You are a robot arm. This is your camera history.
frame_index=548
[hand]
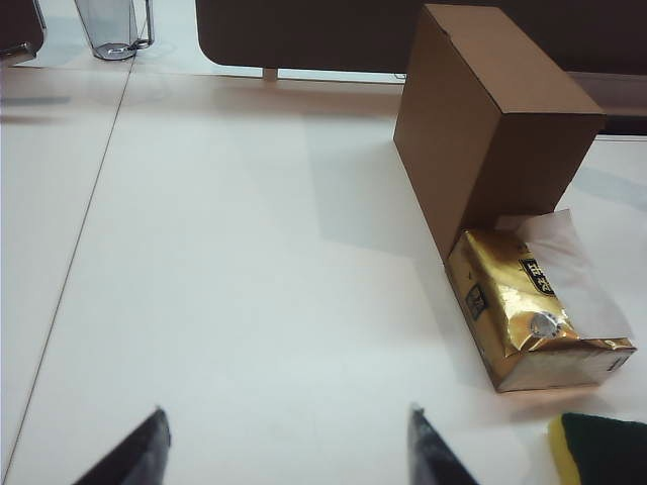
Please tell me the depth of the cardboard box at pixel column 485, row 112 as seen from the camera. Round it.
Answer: 15 in.
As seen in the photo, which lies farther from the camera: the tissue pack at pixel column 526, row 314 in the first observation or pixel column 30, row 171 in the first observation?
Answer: Pixel column 30, row 171 in the first observation.
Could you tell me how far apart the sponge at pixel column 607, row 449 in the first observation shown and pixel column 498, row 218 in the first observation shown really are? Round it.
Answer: 8 in.
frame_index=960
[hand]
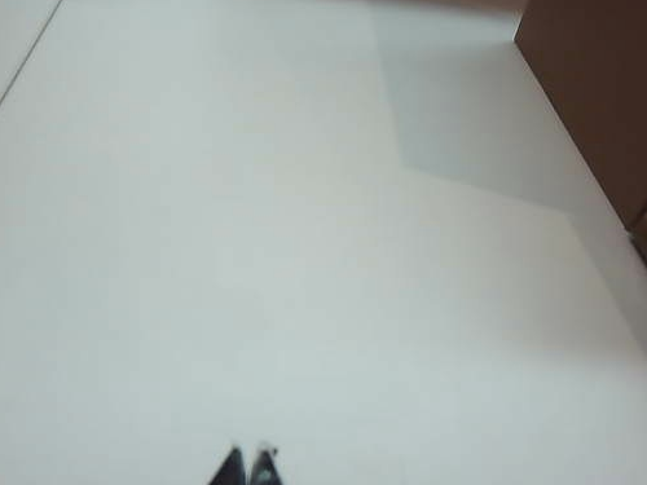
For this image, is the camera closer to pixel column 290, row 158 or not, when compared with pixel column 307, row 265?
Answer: No.
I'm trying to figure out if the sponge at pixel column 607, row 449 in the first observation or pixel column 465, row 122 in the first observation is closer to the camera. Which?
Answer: The sponge at pixel column 607, row 449 in the first observation.
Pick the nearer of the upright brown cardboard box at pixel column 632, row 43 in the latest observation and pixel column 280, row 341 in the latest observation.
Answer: Pixel column 280, row 341 in the latest observation.
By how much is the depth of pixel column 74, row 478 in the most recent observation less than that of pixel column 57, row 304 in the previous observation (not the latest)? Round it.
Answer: 8 in.
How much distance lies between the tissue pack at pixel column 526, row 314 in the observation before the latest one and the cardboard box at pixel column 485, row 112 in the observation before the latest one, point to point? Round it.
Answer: 7 in.
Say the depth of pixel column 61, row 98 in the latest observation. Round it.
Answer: 14 in.
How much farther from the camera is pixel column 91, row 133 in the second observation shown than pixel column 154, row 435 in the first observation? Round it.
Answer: 9 in.
